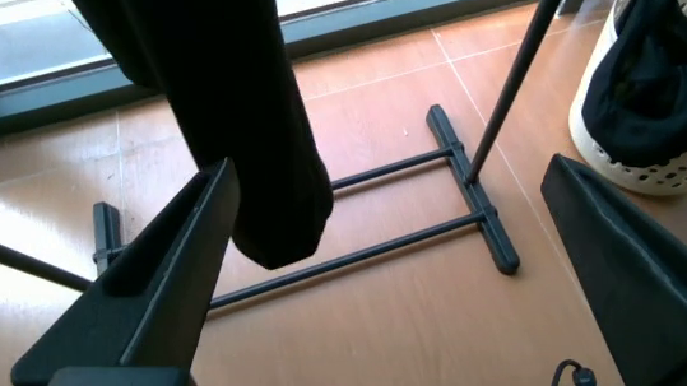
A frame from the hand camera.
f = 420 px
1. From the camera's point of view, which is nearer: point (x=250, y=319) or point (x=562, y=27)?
point (x=250, y=319)
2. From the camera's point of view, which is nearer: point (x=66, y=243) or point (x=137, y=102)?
point (x=66, y=243)
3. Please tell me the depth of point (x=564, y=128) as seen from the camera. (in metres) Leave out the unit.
1.028
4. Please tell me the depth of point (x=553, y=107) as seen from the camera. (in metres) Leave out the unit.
1.059
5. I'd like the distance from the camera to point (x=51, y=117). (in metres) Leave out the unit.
1.080
